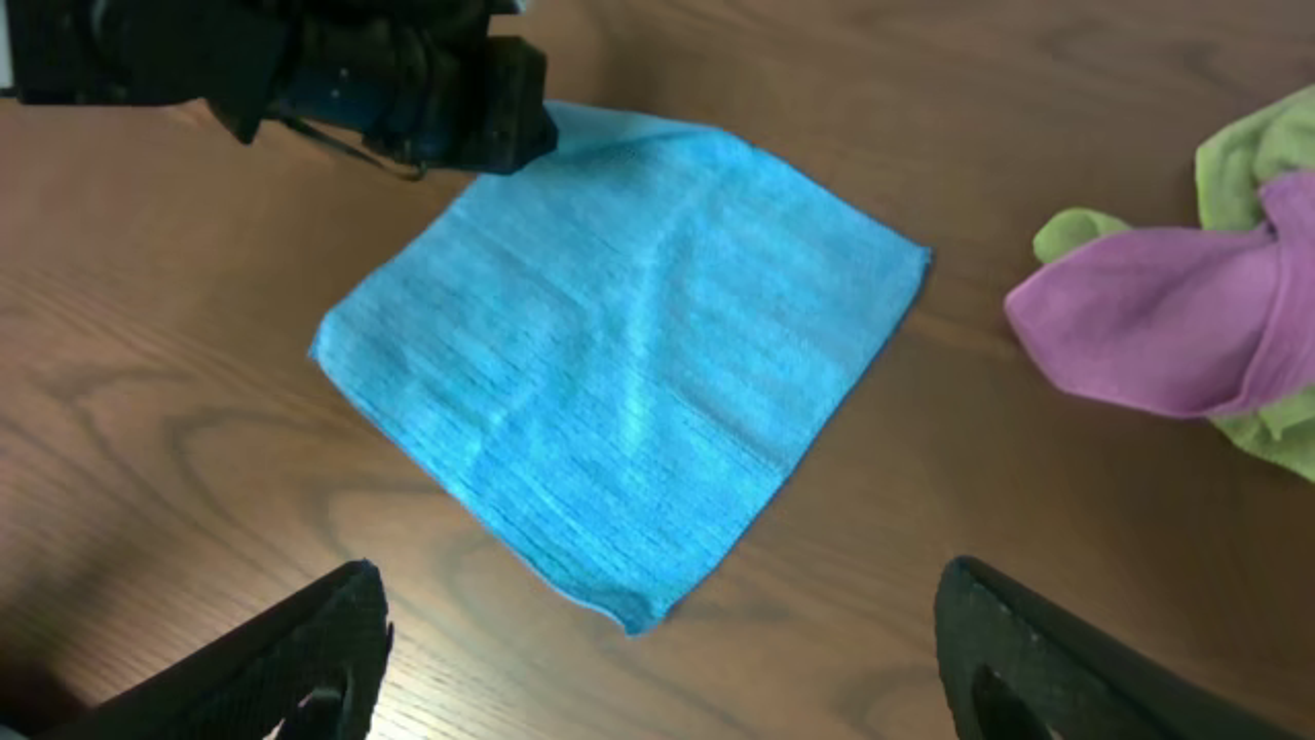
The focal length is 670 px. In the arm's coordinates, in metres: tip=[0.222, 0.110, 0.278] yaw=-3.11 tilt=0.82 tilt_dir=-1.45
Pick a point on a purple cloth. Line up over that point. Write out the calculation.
Purple cloth: pixel (1161, 321)
Going straight down, the gripper lands at: (706, 631)
Error right in the picture: about 0.248 m
Error up in the picture: about 0.153 m
Picture right, in the arm's axes = (cos(yaw), sin(yaw)) = (cos(-3.11), sin(-3.11)) = (-1.000, -0.032)
Picture up, in the arm's axes = (-sin(yaw), cos(yaw)) = (0.032, -1.000)
Move = error right * picture right + error up * picture up = 0.248 * (-1.000, -0.032) + 0.153 * (0.032, -1.000) = (-0.243, -0.161) m
Goal = tip + move = (0.222, 0.110) + (-0.243, -0.161) = (-0.021, -0.051) m
Distance to move = sqrt((-0.243)^2 + (-0.161)^2) = 0.291 m
Already lined up (within 0.02 m)? 0.291 >= 0.02, so no
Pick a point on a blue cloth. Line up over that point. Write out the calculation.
Blue cloth: pixel (605, 350)
Going straight down, the gripper lands at: (706, 631)
Error right in the picture: about -0.059 m
Error up in the picture: about 0.164 m
Picture right, in the arm's axes = (cos(yaw), sin(yaw)) = (cos(-3.11), sin(-3.11)) = (-1.000, -0.032)
Picture up, in the arm's axes = (-sin(yaw), cos(yaw)) = (0.032, -1.000)
Move = error right * picture right + error up * picture up = -0.059 * (-1.000, -0.032) + 0.164 * (0.032, -1.000) = (0.064, -0.162) m
Goal = tip + move = (0.222, 0.110) + (0.064, -0.162) = (0.286, -0.052) m
Distance to move = sqrt(0.064^2 + (-0.162)^2) = 0.174 m
Already lined up (within 0.02 m)? 0.174 >= 0.02, so no
